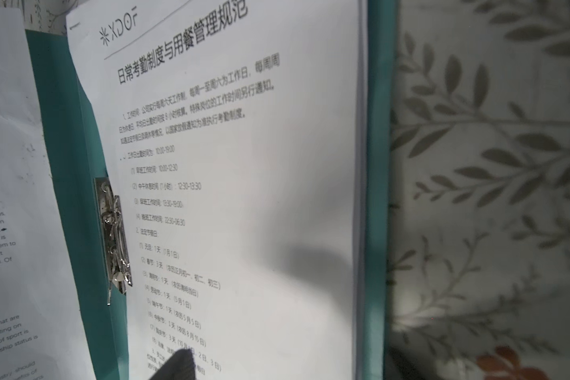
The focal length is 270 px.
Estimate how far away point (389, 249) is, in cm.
9.0
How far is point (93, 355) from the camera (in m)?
0.236
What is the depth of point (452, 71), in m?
0.072
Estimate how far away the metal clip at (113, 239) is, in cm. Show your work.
Actual span ≈ 8.7 cm
Edge pixels: (107, 179), (119, 291)
Span in pixels = √((119 - 107)² + (291 - 179)²) = 113 px
Distance = focal length × actual span / span in pixels = 270 × 8.7 / 113 = 20.8 cm
